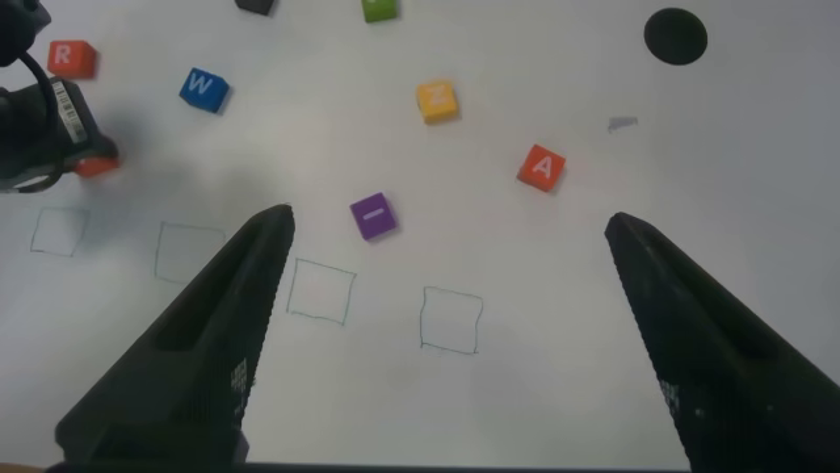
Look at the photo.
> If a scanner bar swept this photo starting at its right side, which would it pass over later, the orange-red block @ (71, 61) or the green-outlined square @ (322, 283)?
The orange-red block.
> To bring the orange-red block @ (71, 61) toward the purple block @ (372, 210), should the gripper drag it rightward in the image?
Yes.
